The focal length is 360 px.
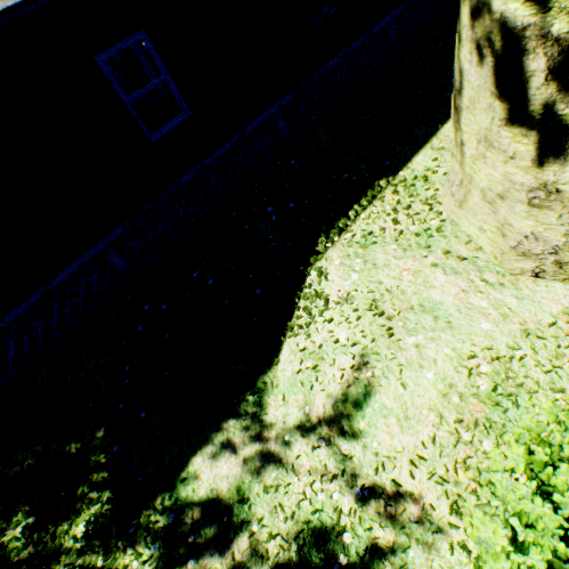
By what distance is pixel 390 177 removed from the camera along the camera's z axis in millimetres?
5685

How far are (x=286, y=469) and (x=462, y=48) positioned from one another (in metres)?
5.05

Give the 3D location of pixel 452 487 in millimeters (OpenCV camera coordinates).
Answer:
(1566, 1874, 3398)

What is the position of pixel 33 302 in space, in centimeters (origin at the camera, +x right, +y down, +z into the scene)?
(-443, 30, 679)

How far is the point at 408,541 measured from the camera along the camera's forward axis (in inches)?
134

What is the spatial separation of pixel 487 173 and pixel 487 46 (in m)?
1.34

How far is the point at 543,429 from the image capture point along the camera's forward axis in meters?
2.16

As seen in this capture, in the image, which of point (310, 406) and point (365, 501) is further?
point (310, 406)

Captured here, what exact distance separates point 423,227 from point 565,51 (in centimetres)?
258

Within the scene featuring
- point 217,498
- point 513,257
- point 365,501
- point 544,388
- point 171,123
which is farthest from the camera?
point 171,123

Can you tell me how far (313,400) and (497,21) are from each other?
4.40 m

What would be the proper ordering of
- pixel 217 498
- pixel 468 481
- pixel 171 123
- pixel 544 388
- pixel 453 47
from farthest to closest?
pixel 453 47
pixel 171 123
pixel 217 498
pixel 544 388
pixel 468 481

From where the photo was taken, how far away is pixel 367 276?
16.3 ft

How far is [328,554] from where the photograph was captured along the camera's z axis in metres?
3.62

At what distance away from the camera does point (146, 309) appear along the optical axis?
698cm

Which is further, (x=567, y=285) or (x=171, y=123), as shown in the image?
(x=171, y=123)

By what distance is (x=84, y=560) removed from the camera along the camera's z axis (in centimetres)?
448

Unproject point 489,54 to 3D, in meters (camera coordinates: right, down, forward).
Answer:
(2.03, -2.28, 3.37)

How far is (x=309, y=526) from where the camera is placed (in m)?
3.83

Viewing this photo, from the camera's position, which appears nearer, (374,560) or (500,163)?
(374,560)

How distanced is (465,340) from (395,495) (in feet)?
5.71

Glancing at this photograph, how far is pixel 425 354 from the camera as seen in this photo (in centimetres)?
398

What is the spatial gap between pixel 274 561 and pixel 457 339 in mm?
2932
